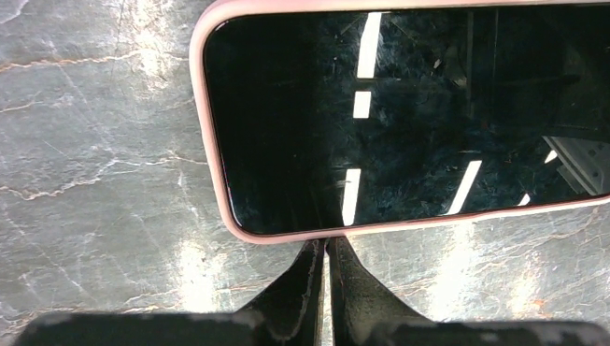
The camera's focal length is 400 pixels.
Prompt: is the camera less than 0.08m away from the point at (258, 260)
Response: No.

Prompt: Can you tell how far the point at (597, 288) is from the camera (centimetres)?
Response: Roughly 19.0cm.

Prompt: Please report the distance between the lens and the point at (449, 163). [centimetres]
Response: Roughly 13.0cm.

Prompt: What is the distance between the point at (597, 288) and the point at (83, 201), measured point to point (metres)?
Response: Roughly 0.230m.

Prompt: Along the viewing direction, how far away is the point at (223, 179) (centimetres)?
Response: Roughly 12.3cm.

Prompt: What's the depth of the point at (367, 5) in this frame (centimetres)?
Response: Roughly 10.3cm.

